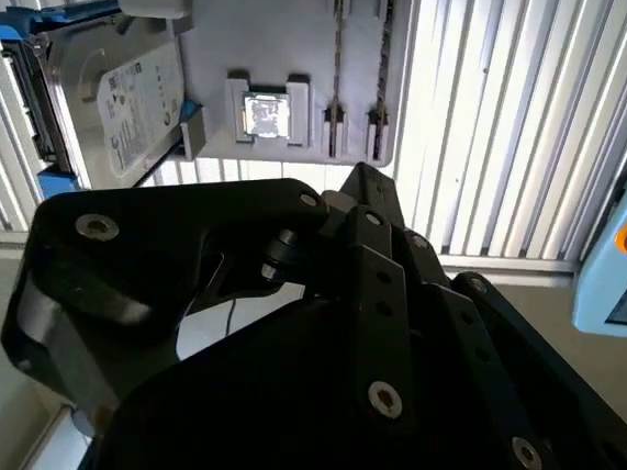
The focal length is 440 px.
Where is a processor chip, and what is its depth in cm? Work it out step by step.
Position in the image: (266, 110)
Opposite edges: (244, 115), (289, 115)
Span in the image = 289 - 244 = 45 px
Actual span ≈ 3.6 cm
Depth = focal length × actual span / span in the image = 440 × 3.6 / 45 = 35.2 cm
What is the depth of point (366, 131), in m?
0.360
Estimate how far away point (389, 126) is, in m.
0.359
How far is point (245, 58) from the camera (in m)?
0.331
